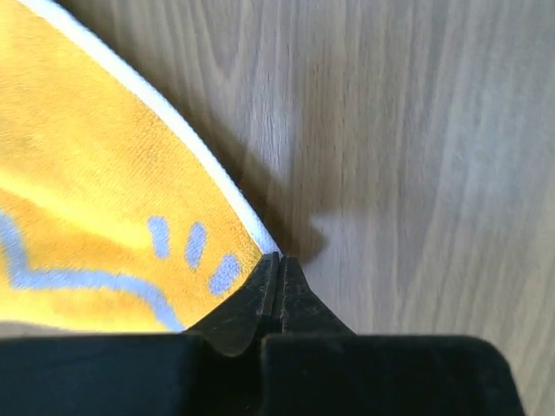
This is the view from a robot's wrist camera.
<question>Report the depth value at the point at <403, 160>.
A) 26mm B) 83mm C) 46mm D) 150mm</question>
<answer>D)</answer>
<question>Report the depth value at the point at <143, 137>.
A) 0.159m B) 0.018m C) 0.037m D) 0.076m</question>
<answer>A)</answer>
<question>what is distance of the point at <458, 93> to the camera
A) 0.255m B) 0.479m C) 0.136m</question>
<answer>C)</answer>
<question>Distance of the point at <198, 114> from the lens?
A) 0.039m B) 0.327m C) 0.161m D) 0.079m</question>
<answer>C)</answer>
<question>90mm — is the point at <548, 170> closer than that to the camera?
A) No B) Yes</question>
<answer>A)</answer>
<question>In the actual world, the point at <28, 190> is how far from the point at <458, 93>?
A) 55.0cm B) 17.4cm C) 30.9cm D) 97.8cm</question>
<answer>B)</answer>
